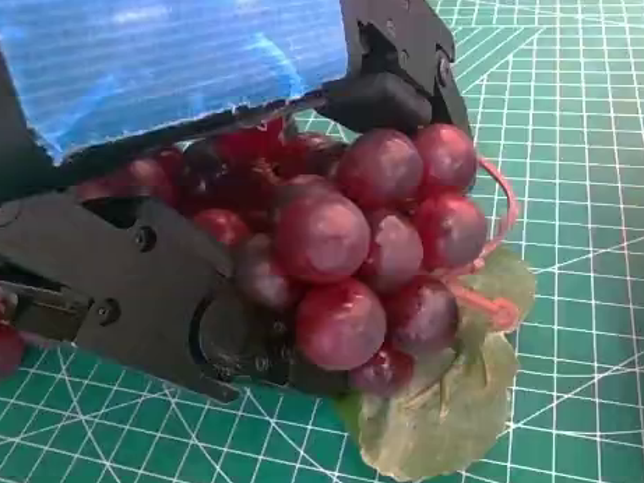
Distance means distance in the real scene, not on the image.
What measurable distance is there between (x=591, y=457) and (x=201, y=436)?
0.096 m

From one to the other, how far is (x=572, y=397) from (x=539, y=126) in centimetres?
11.5

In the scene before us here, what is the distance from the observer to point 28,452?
149 mm

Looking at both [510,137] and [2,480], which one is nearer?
[2,480]

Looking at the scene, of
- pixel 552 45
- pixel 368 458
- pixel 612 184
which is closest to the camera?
pixel 368 458

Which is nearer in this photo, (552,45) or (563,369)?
(563,369)

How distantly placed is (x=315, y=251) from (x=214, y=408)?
7.6 cm

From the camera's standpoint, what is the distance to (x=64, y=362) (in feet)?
0.552

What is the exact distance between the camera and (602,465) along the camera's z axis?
121mm

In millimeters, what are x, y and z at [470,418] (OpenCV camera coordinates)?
(32, 38, 116)

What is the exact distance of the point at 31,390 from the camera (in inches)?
6.43

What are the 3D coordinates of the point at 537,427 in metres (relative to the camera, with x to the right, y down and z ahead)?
(0.052, 0.045, 0.130)

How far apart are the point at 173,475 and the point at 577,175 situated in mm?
158

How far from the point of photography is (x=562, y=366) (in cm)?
13.9

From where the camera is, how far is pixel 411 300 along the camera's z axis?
0.104 metres

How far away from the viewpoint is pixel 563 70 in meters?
0.232

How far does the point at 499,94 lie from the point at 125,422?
0.186m

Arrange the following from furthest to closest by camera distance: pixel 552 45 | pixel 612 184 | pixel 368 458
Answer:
1. pixel 552 45
2. pixel 612 184
3. pixel 368 458

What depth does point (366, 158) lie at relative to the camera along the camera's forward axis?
10.4 centimetres

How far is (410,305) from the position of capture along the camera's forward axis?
0.104m

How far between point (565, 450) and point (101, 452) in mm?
116

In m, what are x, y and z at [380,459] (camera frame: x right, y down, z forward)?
(0.013, 0.049, 0.122)

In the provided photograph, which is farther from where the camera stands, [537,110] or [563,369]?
[537,110]
